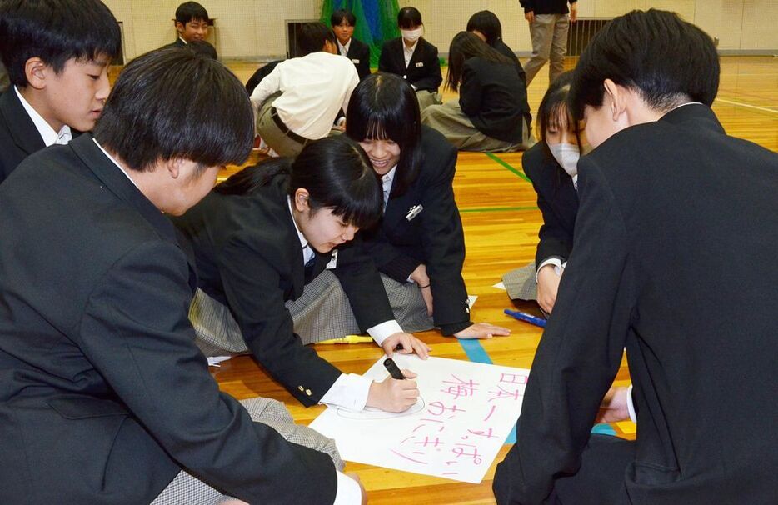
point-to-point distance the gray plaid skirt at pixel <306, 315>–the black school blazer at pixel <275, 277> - 0.29 meters
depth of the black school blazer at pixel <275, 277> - 3.08 meters
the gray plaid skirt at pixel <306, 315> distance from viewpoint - 3.34 meters
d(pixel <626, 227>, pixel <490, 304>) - 1.68 meters
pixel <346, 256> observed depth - 3.41 meters
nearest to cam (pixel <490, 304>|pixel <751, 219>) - Pixel <751, 219>
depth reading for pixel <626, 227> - 2.09 meters
